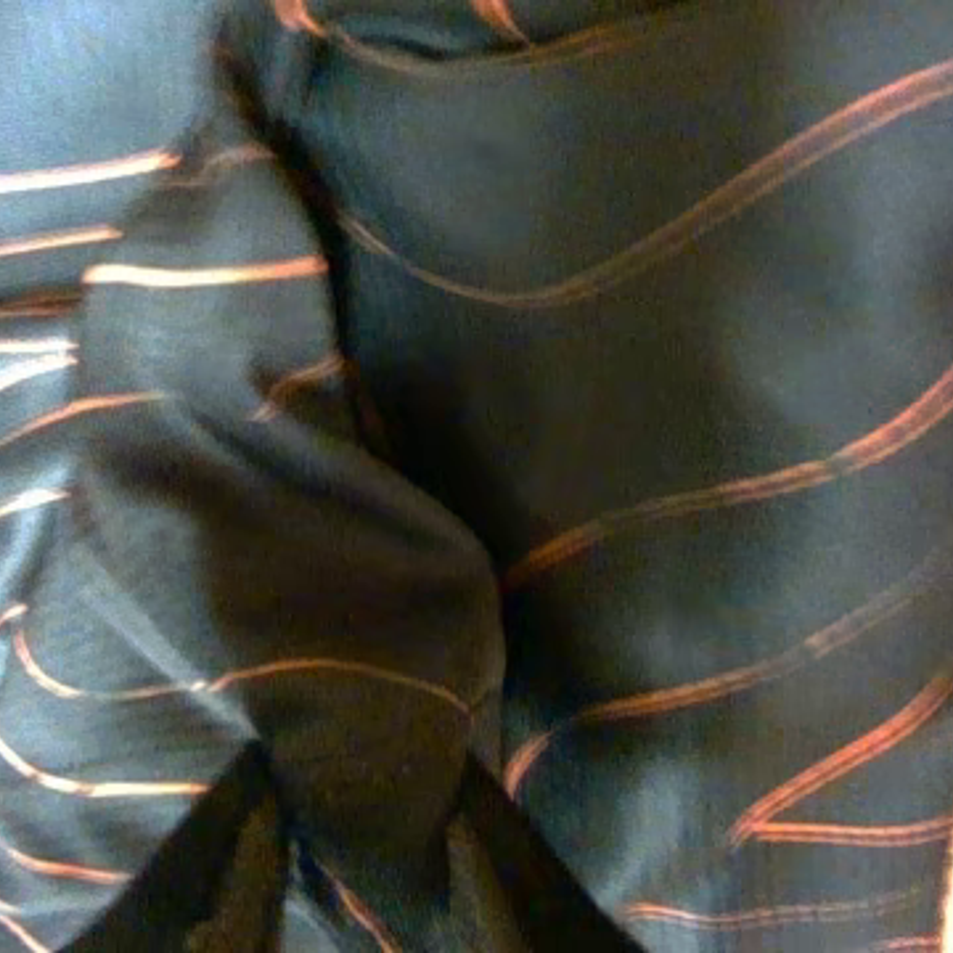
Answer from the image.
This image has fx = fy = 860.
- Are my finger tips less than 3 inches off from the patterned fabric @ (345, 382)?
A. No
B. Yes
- B. Yes
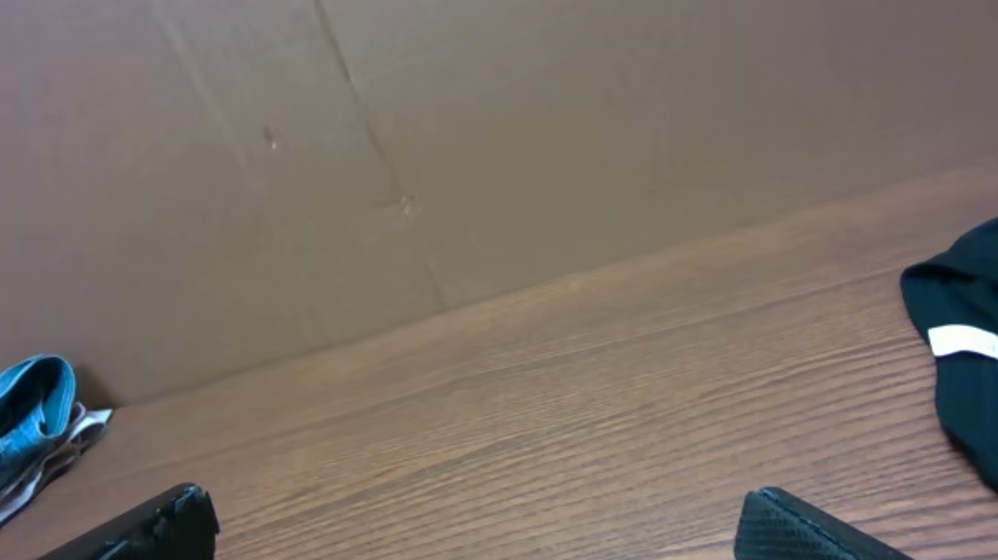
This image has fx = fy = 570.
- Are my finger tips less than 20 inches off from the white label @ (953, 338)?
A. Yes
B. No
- A. Yes
